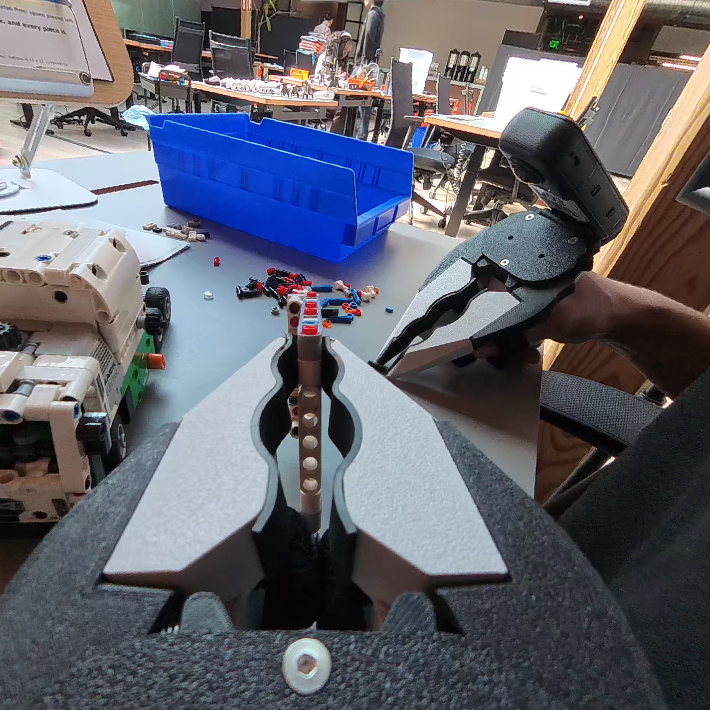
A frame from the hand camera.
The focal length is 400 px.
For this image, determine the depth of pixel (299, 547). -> around 4.2 inches
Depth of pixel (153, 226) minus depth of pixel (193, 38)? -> around -159.0 inches
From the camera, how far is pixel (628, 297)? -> around 13.2 inches
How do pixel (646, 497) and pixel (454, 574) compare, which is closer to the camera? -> pixel (454, 574)
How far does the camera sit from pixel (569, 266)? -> around 11.2 inches
